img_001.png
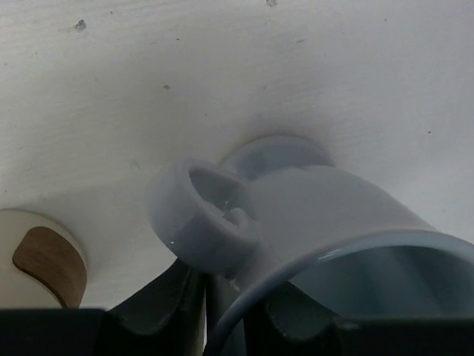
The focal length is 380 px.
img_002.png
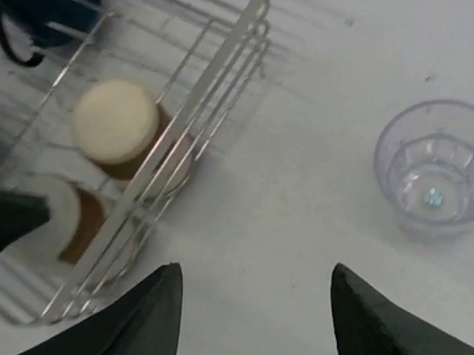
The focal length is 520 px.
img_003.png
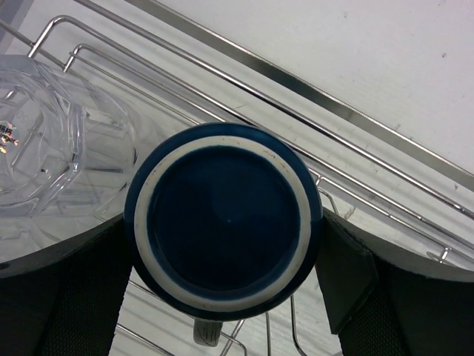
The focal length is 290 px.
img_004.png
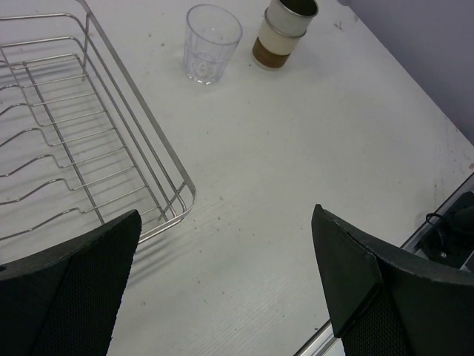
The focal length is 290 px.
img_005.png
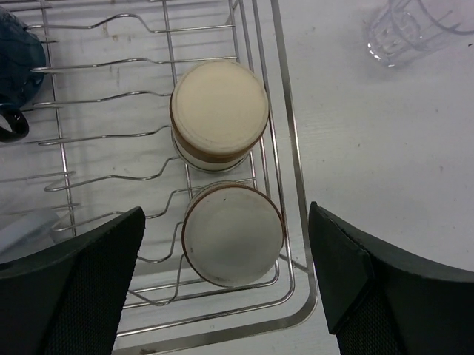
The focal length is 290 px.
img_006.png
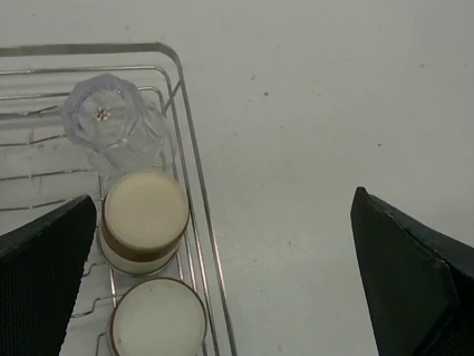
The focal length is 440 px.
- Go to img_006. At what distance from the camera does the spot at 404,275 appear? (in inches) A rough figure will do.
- 4 inches
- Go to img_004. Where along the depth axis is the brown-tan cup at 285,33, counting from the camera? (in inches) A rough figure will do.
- 18 inches
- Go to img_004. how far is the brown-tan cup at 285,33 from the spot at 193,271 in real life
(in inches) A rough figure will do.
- 15 inches
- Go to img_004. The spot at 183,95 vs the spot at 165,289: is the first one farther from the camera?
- yep
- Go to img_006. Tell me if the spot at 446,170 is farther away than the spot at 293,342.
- yep
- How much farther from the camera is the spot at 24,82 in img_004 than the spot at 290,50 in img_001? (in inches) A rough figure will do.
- 9 inches
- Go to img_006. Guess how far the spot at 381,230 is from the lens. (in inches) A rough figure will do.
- 5 inches
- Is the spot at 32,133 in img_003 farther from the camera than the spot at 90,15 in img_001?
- nope
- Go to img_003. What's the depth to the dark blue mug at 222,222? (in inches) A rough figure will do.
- 5 inches
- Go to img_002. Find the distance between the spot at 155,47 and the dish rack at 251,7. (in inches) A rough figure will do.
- 7 inches
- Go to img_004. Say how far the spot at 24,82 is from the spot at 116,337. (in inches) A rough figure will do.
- 13 inches
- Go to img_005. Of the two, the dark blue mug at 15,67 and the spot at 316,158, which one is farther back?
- the spot at 316,158
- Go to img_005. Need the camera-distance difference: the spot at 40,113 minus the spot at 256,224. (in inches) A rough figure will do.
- 4 inches
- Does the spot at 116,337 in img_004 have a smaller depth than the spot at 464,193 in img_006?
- yep
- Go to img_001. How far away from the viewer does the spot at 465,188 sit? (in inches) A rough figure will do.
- 8 inches
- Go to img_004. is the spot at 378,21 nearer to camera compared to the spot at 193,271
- nope
